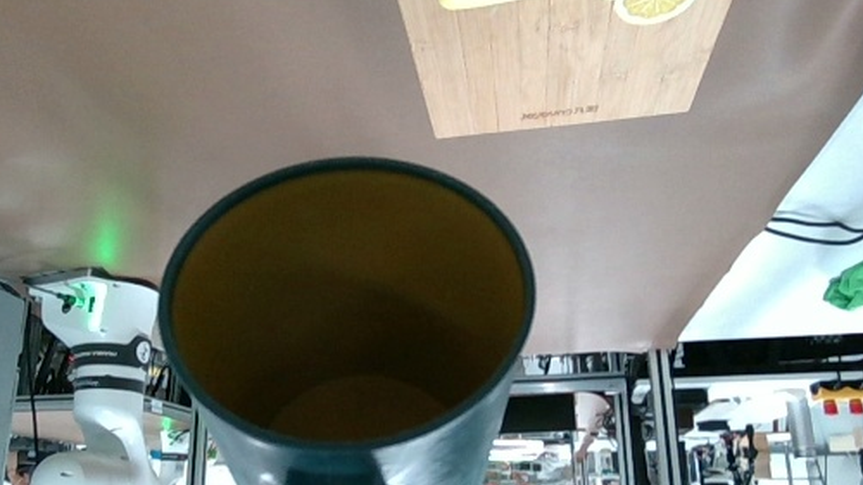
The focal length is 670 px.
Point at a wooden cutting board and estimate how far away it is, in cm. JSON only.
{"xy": [541, 62], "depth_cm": 55.2}
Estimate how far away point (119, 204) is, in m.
0.844
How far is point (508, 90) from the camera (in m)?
0.590
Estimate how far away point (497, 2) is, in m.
0.478
